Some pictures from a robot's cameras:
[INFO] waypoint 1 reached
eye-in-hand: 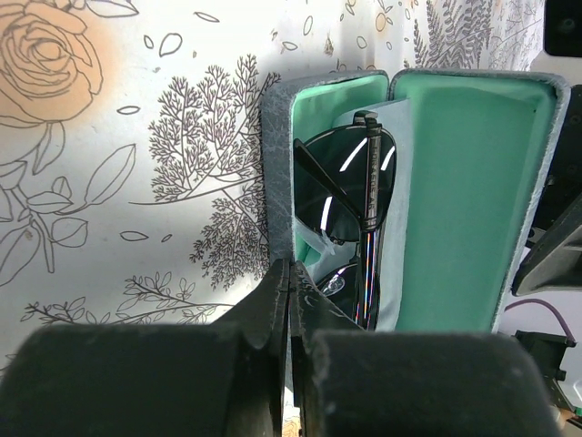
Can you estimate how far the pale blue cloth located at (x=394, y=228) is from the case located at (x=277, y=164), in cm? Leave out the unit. 8.3
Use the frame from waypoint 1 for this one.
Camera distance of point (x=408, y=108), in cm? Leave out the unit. 16.4
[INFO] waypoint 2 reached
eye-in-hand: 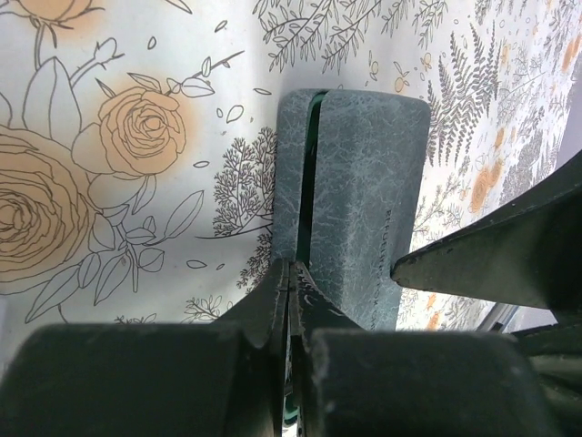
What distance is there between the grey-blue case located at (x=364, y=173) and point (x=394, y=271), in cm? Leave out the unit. 6.1
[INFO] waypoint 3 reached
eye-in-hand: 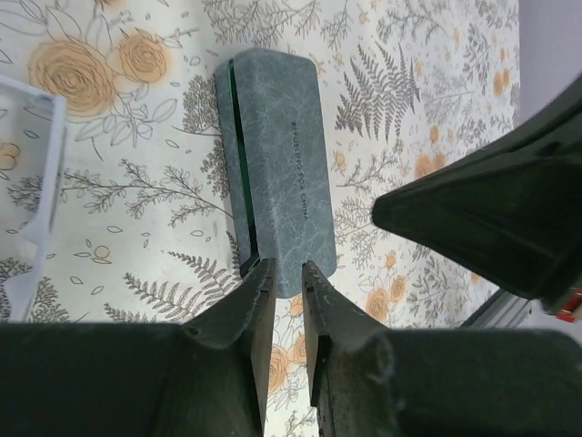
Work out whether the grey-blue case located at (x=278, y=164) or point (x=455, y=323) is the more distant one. point (x=455, y=323)
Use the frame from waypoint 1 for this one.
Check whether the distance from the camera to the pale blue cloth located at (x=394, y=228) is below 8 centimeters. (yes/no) no
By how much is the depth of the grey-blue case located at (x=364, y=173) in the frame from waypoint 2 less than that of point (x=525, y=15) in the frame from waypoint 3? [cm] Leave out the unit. 51.2
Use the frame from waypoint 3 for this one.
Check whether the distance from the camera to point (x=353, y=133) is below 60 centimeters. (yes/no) yes
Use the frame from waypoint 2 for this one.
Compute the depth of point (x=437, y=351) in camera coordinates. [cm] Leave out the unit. 3.2
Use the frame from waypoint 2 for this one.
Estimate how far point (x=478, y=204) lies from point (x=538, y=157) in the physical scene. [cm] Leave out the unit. 23.2
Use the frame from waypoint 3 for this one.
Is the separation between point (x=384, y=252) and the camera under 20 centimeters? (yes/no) no
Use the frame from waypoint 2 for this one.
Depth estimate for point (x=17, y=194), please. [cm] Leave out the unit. 8.8
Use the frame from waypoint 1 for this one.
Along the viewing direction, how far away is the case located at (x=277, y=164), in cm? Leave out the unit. 13.2
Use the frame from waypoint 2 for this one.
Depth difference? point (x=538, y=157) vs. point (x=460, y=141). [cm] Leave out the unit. 21.8
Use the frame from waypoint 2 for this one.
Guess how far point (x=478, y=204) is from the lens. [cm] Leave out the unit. 35.4
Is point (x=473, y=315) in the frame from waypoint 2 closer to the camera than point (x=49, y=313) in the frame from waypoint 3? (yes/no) no
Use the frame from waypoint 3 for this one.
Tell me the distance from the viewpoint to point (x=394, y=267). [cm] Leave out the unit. 39.5
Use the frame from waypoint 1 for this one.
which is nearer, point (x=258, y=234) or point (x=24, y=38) point (x=24, y=38)
